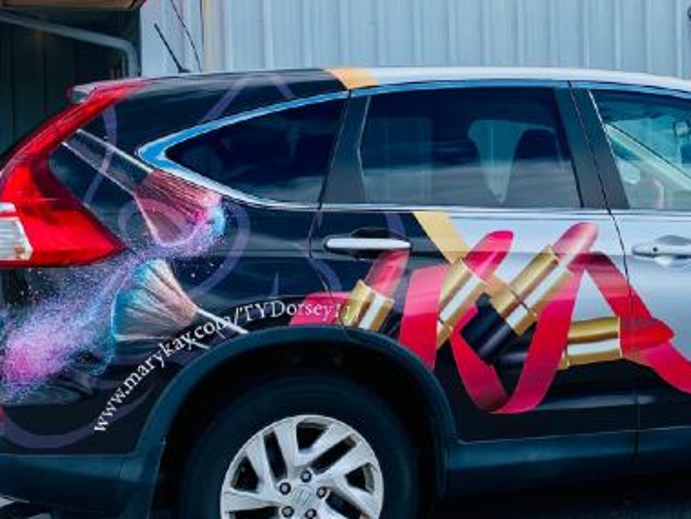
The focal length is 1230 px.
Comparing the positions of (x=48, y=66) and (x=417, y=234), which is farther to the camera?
(x=48, y=66)

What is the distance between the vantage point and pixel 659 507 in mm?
5047

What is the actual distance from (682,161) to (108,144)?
2060 mm

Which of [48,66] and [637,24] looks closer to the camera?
[637,24]

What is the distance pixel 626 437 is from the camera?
4222mm

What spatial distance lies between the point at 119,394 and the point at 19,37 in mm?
11346

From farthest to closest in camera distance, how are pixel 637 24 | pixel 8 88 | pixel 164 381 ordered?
pixel 8 88 > pixel 637 24 > pixel 164 381

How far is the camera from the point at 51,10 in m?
10.9

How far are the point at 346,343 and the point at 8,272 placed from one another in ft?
3.49

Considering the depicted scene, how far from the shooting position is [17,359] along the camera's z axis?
385cm

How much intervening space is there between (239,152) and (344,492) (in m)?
1.15

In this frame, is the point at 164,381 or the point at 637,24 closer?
the point at 164,381

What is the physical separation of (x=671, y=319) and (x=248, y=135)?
159 centimetres

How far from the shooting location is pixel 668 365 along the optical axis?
13.8 ft

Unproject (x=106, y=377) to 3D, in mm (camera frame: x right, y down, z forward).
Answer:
(-718, 353, 3818)

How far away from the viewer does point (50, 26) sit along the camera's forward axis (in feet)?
35.8

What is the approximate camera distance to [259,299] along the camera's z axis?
3877 millimetres

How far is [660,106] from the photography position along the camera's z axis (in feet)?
14.8

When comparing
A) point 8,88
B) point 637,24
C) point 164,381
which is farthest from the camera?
point 8,88

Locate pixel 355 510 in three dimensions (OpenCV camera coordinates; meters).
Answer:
(0.04, 0.81, 4.04)

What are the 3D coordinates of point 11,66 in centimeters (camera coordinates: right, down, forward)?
(-386, -225, 1450)

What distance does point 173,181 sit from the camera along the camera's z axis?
12.9ft

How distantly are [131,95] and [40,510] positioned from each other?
1.37 meters
